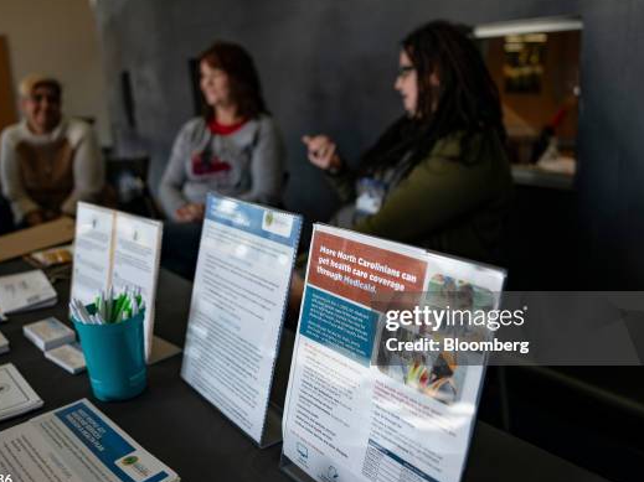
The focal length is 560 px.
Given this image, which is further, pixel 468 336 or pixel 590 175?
pixel 590 175

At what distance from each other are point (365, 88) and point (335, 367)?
274 centimetres

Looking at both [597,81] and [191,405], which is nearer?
[191,405]

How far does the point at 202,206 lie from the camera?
2606 millimetres

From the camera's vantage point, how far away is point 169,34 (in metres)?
5.51

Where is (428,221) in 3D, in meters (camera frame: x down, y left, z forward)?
(-0.06, -0.32, 1.69)

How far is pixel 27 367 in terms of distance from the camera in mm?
1066

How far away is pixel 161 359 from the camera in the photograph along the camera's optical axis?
1083mm

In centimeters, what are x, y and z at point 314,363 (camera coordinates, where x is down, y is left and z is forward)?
(16, 1, 75)

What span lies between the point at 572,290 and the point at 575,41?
111 cm

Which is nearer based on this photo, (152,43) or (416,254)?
(416,254)

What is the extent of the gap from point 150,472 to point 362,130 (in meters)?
2.81

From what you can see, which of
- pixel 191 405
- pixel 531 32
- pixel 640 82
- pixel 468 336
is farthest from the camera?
pixel 531 32

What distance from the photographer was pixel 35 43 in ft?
31.6

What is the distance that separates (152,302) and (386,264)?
0.51m

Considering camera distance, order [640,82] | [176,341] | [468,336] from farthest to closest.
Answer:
[640,82], [176,341], [468,336]

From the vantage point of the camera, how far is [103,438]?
82cm

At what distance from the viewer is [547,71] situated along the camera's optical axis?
3.09 m

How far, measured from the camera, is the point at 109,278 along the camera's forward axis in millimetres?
1102

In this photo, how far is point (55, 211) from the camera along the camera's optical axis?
296 cm

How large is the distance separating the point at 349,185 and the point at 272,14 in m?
2.24

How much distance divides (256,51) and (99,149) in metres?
1.54

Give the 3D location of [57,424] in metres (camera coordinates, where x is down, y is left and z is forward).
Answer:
(0.28, 0.41, 0.85)
